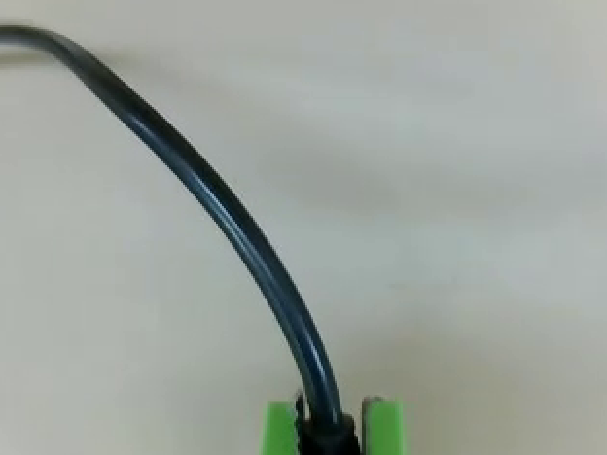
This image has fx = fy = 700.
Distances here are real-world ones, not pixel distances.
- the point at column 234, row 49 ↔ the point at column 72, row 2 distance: 7.0 centimetres.
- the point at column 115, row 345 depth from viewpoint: 25.9 centimetres.
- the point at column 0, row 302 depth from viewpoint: 26.5 centimetres.
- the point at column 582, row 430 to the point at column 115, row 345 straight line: 17.8 centimetres.
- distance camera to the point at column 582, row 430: 23.8 centimetres.
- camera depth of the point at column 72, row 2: 25.9 centimetres.
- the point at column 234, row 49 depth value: 25.1 centimetres.
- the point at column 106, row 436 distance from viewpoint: 26.1 centimetres.
